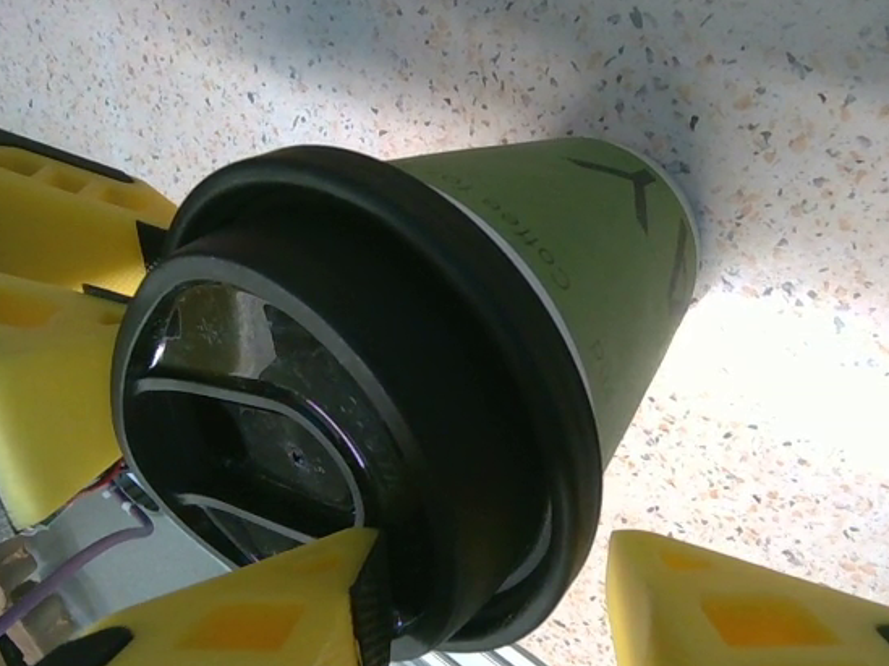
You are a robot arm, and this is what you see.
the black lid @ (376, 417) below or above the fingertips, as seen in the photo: above
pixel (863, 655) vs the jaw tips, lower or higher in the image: lower
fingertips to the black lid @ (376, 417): 0.03 m
